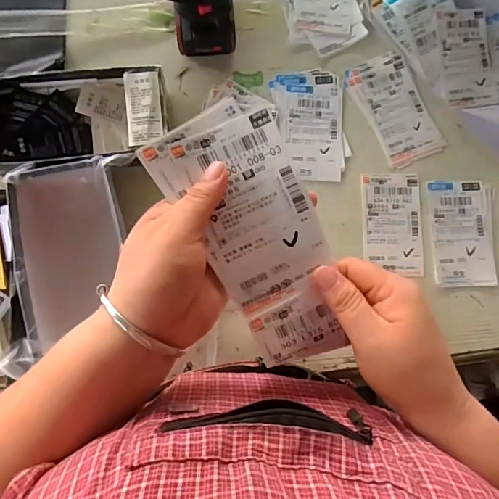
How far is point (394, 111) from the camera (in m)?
0.553
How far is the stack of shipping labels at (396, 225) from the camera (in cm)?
53.2
